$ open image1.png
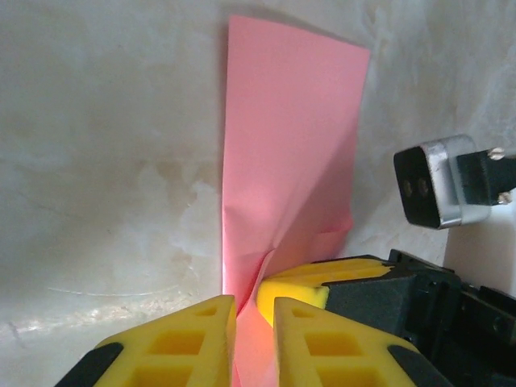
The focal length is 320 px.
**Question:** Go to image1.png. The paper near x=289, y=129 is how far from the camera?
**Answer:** 15.3 cm

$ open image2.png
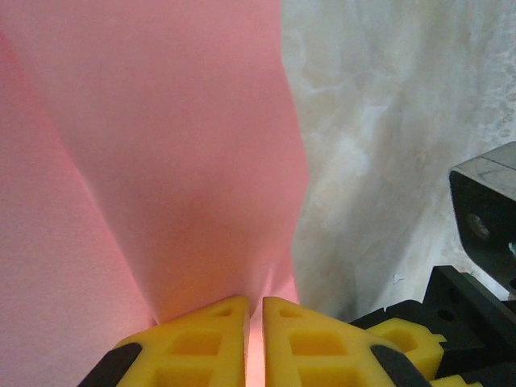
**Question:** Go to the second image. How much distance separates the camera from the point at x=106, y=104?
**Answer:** 6.0 cm

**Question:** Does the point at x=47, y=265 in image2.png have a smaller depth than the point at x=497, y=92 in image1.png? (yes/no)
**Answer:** yes

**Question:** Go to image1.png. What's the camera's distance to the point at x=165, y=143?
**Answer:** 11.4 cm

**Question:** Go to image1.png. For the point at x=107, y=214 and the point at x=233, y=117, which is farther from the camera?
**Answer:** the point at x=233, y=117

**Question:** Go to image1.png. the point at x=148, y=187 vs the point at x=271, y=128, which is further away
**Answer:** the point at x=271, y=128

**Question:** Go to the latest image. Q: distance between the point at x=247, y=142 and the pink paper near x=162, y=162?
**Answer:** 2.6 cm

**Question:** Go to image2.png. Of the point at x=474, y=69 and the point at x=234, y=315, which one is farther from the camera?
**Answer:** the point at x=474, y=69

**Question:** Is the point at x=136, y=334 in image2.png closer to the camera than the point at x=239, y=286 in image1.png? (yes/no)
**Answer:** yes

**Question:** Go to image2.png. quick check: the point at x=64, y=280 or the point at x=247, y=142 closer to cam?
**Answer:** the point at x=64, y=280

